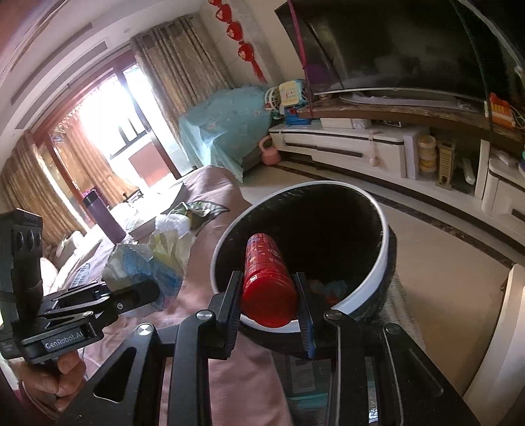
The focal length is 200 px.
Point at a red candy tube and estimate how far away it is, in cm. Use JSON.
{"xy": [267, 278], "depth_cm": 9.6}
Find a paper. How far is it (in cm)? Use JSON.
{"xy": [147, 262], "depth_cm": 14.8}
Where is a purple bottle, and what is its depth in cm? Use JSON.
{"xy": [105, 216], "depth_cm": 49.1}
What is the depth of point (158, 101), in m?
1.771
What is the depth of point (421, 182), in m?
0.696
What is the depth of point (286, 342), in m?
0.151
